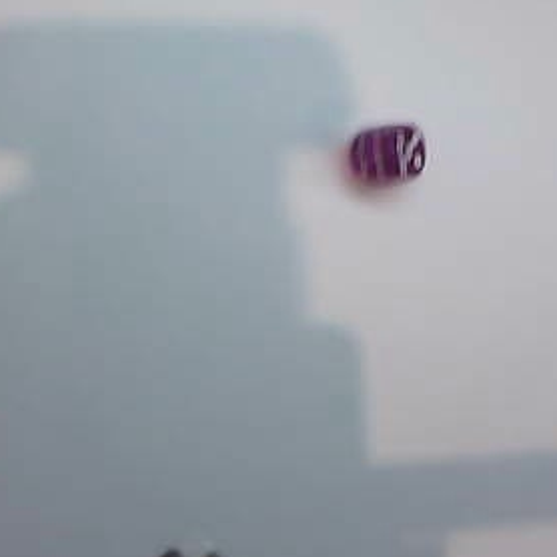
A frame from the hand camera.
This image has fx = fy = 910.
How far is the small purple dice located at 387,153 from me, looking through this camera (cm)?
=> 20.3 centimeters
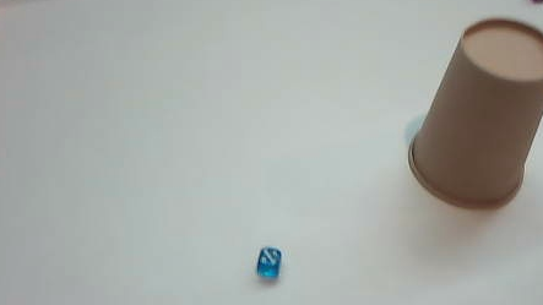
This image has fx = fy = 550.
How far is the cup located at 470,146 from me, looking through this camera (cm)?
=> 30.9 centimeters
